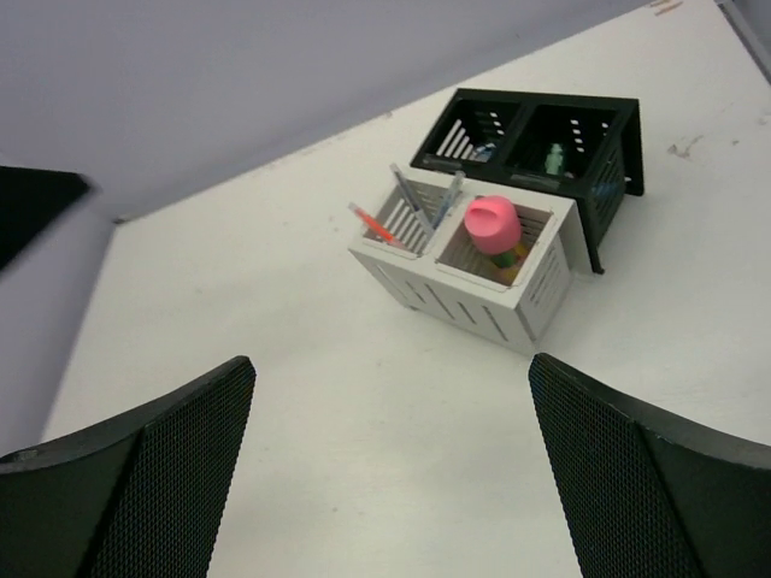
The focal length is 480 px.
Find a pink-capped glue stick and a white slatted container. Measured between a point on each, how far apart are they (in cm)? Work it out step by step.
Pink-capped glue stick: pixel (490, 219), depth ≈ 38.0 cm
White slatted container: pixel (442, 279), depth ≈ 40.3 cm
Gap in the image plane ≈ 6.0 cm
Depth gap = 40.3 - 38.0 = 2.3 cm
Total distance = √(gap in the image plane² + depth gap²) = √(6.0² + 2.3²) = 6.4 cm
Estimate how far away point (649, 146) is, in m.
0.520
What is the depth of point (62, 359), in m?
0.881
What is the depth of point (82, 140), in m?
0.850
